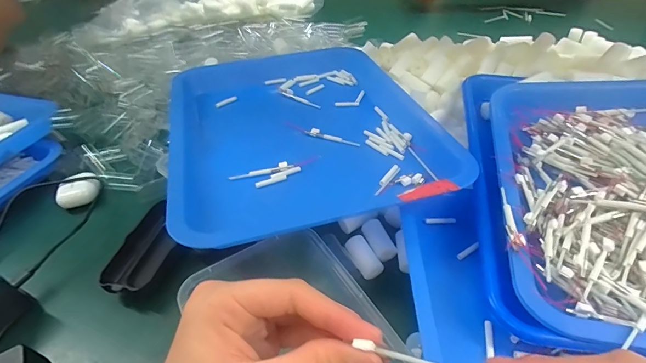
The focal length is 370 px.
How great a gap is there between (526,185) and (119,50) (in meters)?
0.88

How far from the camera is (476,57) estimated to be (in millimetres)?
489

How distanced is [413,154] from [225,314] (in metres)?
0.27

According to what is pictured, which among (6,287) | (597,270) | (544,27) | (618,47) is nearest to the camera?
(597,270)

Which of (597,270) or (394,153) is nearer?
(597,270)

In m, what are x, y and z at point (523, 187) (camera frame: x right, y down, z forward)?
(0.171, 0.005, 0.312)

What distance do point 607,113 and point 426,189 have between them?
0.21m

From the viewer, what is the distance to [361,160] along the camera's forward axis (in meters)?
0.37

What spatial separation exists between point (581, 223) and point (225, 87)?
0.42 metres

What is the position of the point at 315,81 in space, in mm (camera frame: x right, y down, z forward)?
(-10, -140, 515)

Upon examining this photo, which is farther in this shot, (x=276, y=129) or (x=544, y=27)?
(x=544, y=27)

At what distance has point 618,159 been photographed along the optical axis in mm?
316

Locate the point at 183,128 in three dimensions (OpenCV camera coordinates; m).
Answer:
(-0.149, -0.057, 0.392)

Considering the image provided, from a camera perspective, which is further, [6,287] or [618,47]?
[618,47]

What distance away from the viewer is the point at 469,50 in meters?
0.49

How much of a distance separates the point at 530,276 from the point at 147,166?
0.44 meters

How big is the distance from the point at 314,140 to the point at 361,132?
5.3 cm

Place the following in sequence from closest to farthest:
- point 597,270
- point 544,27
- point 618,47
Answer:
point 597,270 < point 618,47 < point 544,27

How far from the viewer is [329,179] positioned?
0.35 m

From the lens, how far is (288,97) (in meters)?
0.49

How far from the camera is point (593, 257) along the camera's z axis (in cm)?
26.1

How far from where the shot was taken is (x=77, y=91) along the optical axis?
66.5 cm

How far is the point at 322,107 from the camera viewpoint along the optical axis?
1.511 feet
